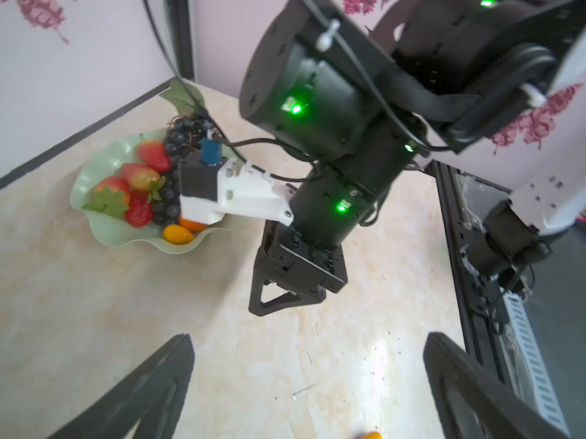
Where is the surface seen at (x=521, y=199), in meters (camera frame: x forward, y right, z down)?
(0.341, 0.336, -0.027)

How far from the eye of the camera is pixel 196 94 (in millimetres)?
389

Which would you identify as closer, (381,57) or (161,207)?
(381,57)

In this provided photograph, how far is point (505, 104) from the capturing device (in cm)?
11.9

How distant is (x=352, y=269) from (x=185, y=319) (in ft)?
0.814

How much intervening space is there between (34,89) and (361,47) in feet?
1.789

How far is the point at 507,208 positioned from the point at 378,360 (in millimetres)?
293

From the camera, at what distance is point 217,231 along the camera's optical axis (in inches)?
15.45

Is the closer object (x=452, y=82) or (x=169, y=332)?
(x=452, y=82)

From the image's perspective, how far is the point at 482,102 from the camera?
11.7 centimetres

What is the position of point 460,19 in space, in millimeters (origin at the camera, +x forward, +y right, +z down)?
(123, 91, -101)

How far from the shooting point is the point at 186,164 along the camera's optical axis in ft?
0.614

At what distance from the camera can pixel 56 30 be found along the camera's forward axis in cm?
40.9

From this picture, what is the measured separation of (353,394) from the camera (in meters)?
0.298

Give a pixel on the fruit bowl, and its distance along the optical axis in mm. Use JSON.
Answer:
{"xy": [111, 231], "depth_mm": 307}

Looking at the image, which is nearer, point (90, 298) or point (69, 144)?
point (90, 298)

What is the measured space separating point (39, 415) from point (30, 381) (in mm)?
32

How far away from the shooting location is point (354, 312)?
1.177 feet
